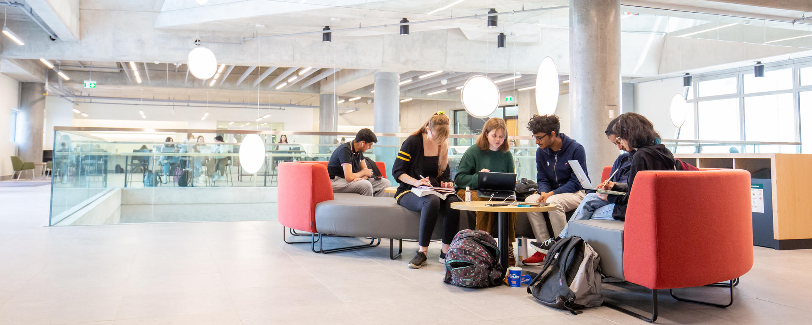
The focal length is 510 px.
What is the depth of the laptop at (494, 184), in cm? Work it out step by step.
Opposite edges: (477, 185), (515, 185)
Real size: about 25.8 cm
Apparent size = 515 - 477 = 38 px
Distance from the camera = focal length * real size / apparent size = 510 * 25.8 / 38 = 346.3 cm
